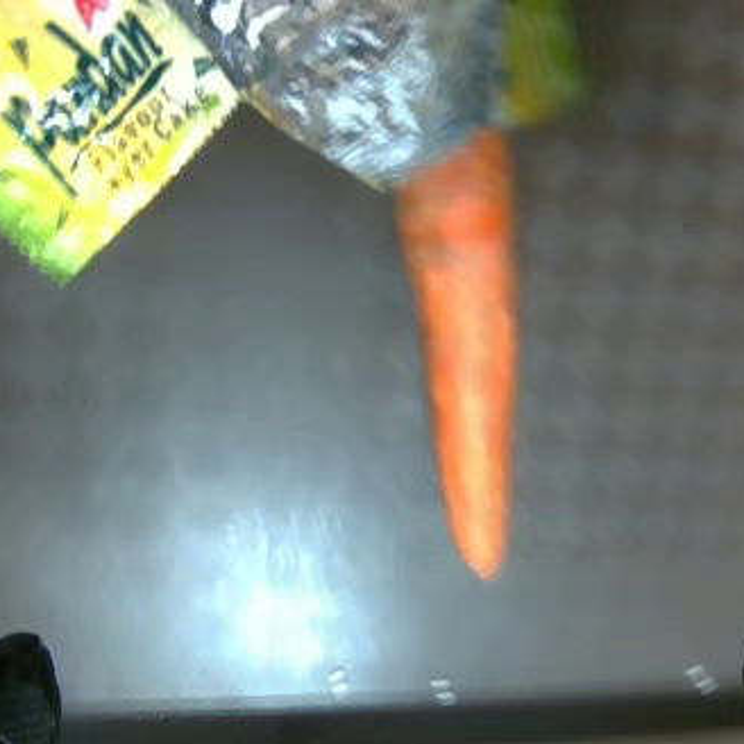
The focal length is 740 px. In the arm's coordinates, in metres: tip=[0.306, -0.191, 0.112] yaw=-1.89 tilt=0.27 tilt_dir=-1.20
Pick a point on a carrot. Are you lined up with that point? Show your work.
Carrot: pixel (454, 203)
Spot straight below the gripper: (308, 413)
Error right in the picture ≈ 0.032 m
Error up in the picture ≈ 0.057 m
Picture right, in the arm's axes = (cos(yaw), sin(yaw)) = (cos(-1.89), sin(-1.89)) = (-0.314, -0.949)
Picture up, in the arm's axes = (-sin(yaw), cos(yaw)) = (0.949, -0.314)
Move = error right × picture right + error up × picture up = 0.032 × (-0.314, -0.949) + 0.057 × (0.949, -0.314) = (0.044, -0.048) m
Target = tip + move = (0.306, -0.191) + (0.044, -0.048) = (0.350, -0.239) m
Distance to move = √(0.044² + (-0.048)²) = 0.065 m
Lined up (within 0.02 m)? 0.065 ≥ 0.02, so no
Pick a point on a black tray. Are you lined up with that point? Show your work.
Black tray: pixel (103, 463)
Spot straight below the gripper: (308, 413)
Error right in the picture ≈ -0.055 m
Error up in the picture ≈ -0.011 m
Picture right, in the arm's axes = (cos(yaw), sin(yaw)) = (cos(-1.89), sin(-1.89)) = (-0.314, -0.949)
Picture up, in the arm's axes = (-sin(yaw), cos(yaw)) = (0.949, -0.314)
Move = error right × picture right + error up × picture up = -0.055 × (-0.314, -0.949) + (-0.011) × (0.949, -0.314) = (0.007, 0.056) m
Target = tip + move = (0.306, -0.191) + (0.007, 0.056) = (0.313, -0.135) m
Distance to move = √(0.007² + 0.056²) = 0.056 m
Lined up (within 0.02 m)? 0.056 ≥ 0.02, so no
